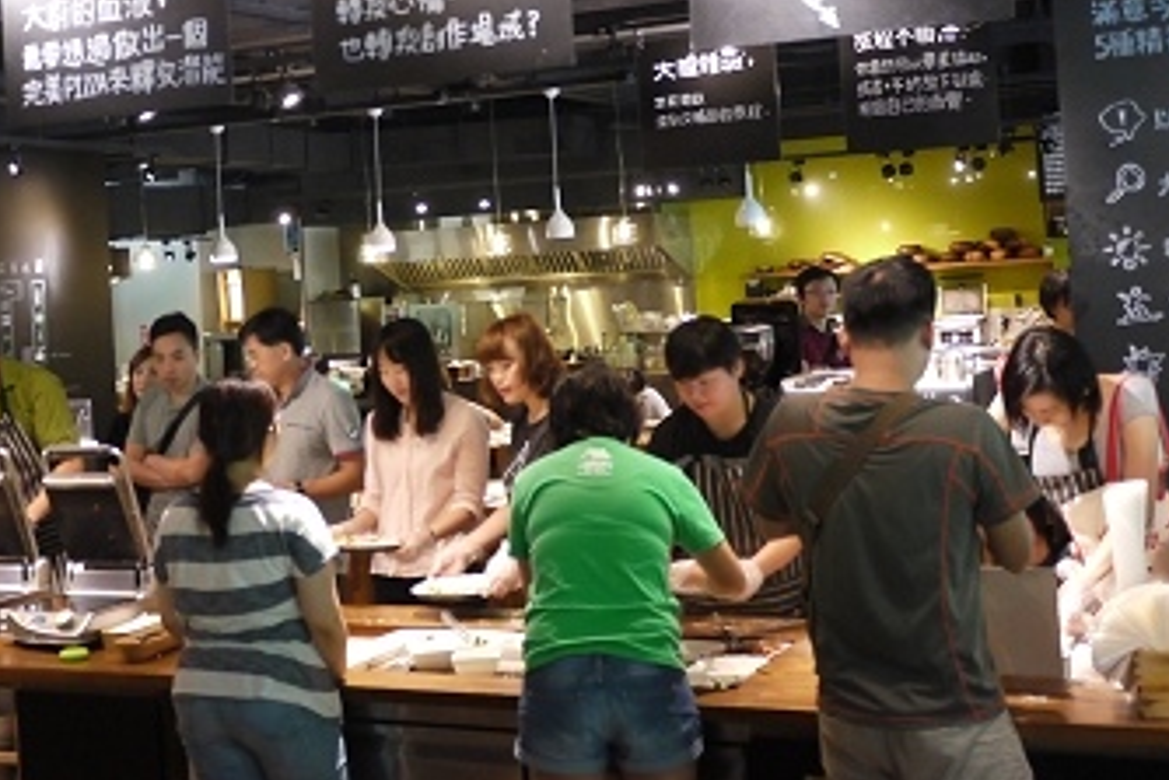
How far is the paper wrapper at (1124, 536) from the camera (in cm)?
385.0
